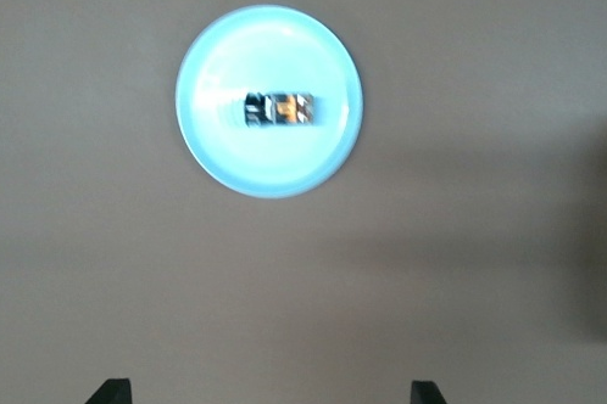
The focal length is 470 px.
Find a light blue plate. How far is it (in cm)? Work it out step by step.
Location: (261, 49)
Opposite edges: (201, 33), (337, 169)
Size in pixels = sqrt((337 - 201)**2 + (169 - 33)**2) = 192 px
Real size ~ 19.1 cm
Depth = focal length * real size / size in pixels = 470 * 19.1 / 192 = 46.8 cm
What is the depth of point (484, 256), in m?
0.518
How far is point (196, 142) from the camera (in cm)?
48.8
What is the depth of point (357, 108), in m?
0.475
